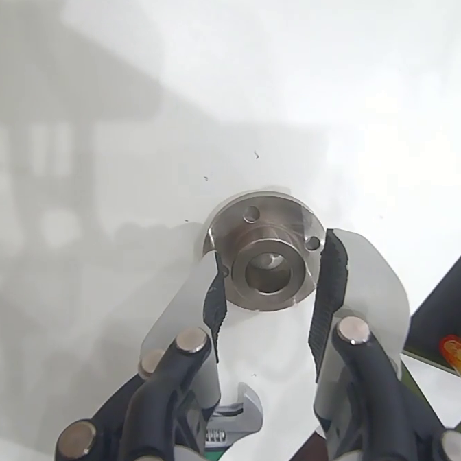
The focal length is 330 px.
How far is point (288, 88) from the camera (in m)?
0.12
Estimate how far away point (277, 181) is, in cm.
13.8
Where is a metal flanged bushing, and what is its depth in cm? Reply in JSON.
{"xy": [268, 238], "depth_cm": 12.6}
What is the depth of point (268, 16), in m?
0.11
